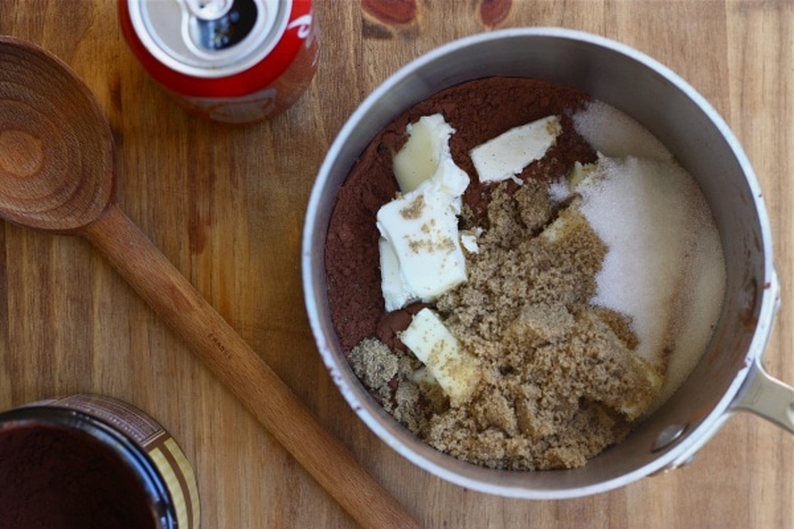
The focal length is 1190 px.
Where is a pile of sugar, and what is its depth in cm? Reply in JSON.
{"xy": [651, 242], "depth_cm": 48.9}
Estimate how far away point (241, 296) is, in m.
0.501
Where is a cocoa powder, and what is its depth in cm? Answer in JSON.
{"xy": [381, 187], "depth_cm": 49.5}
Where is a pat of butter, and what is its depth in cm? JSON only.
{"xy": [424, 236], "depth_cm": 47.6}
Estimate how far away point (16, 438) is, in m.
0.455
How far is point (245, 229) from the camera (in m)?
0.501
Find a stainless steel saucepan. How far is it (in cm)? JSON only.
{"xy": [696, 155], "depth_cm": 48.4}
